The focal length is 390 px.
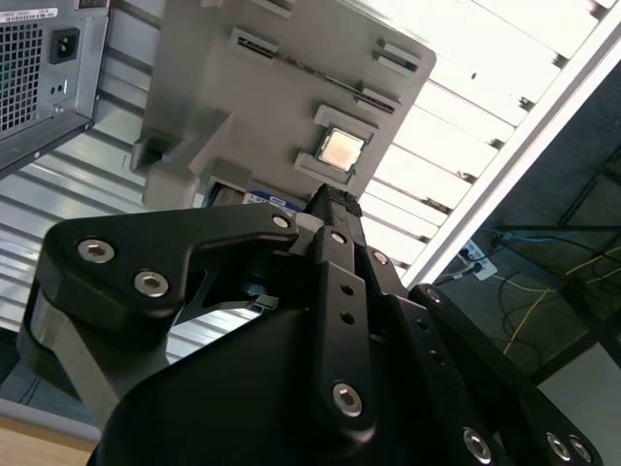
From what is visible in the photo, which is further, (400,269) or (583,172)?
(583,172)

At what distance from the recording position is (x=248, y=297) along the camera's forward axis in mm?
111

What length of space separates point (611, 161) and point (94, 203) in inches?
56.33

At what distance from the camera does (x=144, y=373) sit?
0.069 m

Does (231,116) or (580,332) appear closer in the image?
(231,116)

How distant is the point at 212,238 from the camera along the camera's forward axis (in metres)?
0.094

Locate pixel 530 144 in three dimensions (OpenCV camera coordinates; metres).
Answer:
(0.207, -0.080, 0.356)

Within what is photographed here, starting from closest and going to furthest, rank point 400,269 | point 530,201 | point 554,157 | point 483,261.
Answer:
point 400,269, point 554,157, point 530,201, point 483,261

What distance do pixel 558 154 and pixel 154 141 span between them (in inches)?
50.21

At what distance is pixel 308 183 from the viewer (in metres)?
0.377

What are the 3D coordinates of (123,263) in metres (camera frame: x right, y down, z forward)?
(-0.036, 0.007, 0.075)

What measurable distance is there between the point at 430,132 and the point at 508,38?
95 millimetres

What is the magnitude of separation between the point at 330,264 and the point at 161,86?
11.90 inches

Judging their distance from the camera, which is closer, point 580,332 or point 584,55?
point 584,55

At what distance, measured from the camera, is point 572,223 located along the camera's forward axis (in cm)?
130.4

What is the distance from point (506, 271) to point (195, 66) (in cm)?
142.2

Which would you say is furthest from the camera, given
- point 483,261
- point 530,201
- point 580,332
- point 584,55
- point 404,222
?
point 580,332

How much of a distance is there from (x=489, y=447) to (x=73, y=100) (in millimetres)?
391

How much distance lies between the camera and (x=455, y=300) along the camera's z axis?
153.1 cm

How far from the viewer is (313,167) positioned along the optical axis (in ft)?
1.182

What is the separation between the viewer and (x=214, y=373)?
2.64 inches

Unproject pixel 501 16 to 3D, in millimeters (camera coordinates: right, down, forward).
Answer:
(153, -170, 302)

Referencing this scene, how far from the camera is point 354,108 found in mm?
336
